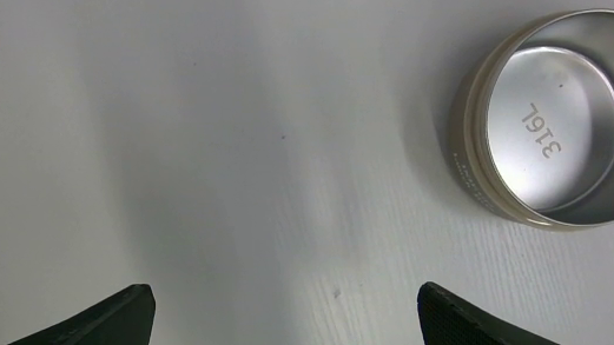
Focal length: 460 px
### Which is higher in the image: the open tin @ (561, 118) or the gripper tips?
the open tin @ (561, 118)

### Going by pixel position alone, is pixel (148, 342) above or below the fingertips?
below

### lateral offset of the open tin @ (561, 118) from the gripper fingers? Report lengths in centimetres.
right by 17.0

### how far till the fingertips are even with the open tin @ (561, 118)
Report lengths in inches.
6.1

